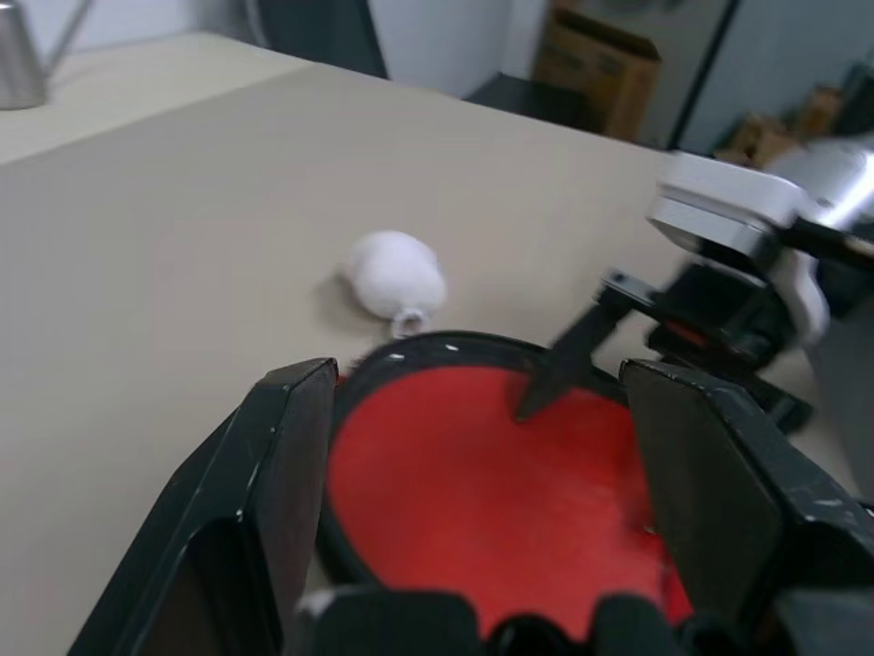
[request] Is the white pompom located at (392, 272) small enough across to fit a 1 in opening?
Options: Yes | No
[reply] No
